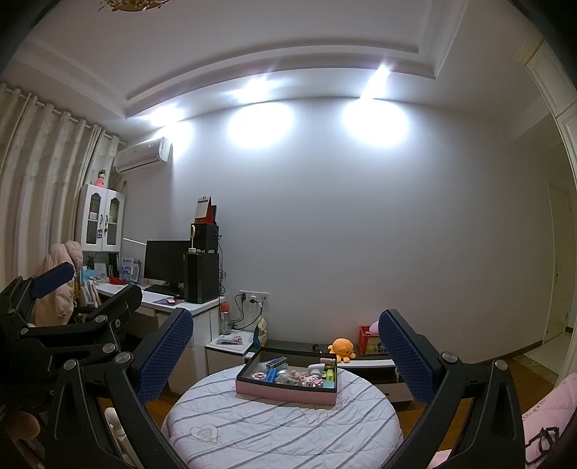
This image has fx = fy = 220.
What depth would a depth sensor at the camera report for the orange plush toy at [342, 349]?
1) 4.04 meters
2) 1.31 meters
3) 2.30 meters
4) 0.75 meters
2
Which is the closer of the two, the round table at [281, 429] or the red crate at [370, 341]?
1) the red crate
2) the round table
2
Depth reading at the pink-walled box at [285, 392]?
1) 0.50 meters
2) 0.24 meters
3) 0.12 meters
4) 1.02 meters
1
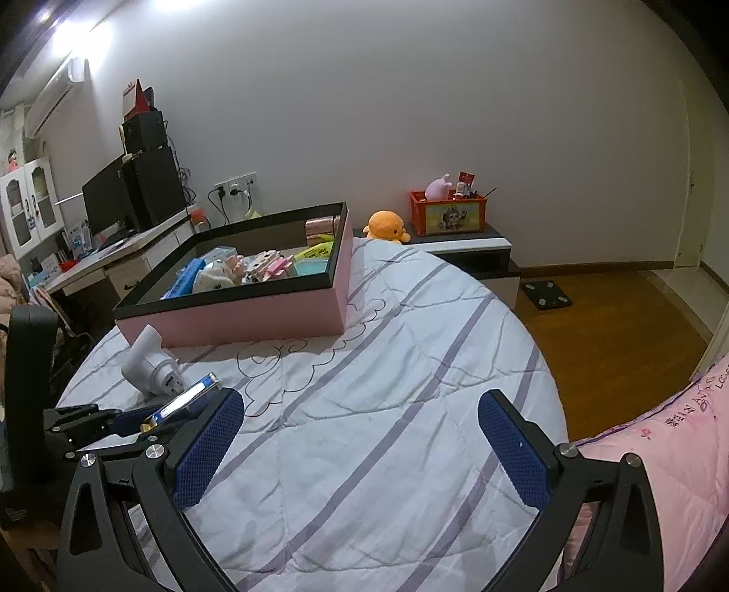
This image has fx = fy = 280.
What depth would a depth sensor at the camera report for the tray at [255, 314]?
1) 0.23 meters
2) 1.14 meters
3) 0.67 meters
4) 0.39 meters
1
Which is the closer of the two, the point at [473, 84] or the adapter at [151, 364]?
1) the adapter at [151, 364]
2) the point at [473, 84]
1
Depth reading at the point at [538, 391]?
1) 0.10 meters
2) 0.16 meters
2
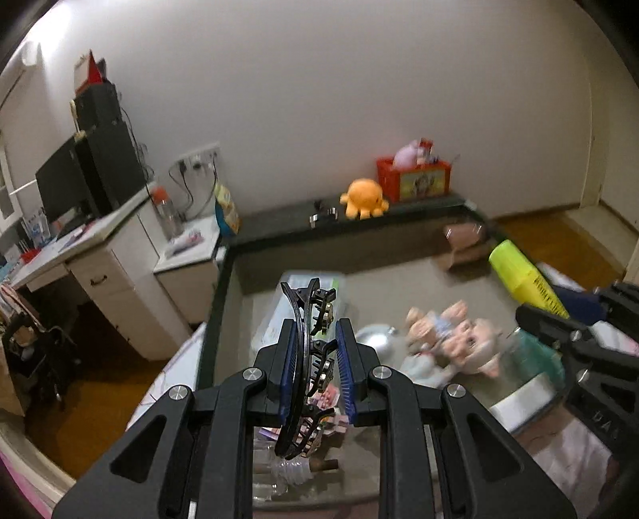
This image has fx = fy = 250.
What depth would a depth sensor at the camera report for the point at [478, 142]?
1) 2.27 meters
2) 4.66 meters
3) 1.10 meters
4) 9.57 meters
3
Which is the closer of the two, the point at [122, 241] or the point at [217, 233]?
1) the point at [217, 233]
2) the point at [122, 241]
2
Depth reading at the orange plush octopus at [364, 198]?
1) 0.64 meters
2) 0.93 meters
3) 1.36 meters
2
